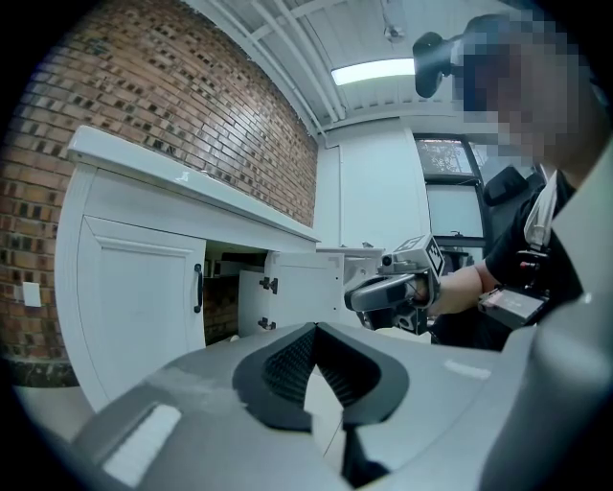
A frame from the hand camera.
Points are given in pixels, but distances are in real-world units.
The estimated distance from the spot at pixel (335, 149) to the spot at pixel (397, 326) is 219.6 cm.
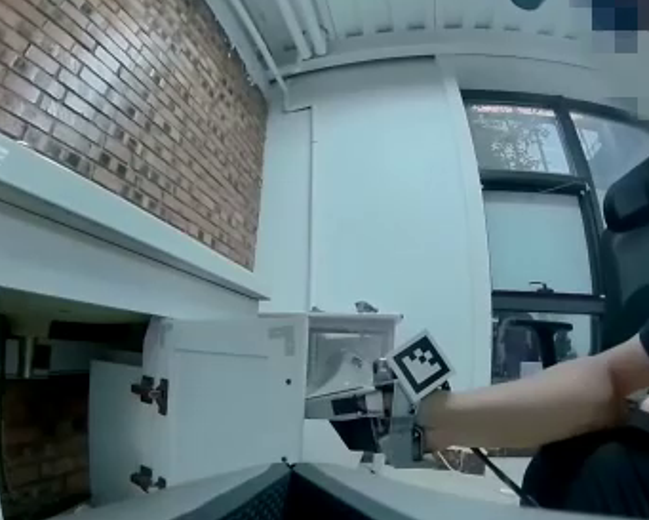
The estimated distance from the spot at pixel (267, 250) to the spot at pixel (134, 258) is 130.6 cm.
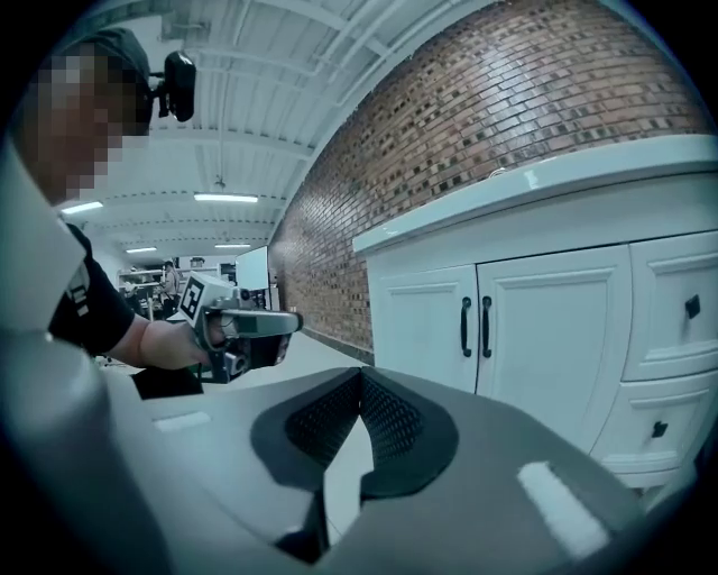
The estimated distance from the spot at pixel (424, 252) to the spot at pixel (275, 300) is 364.8 cm.
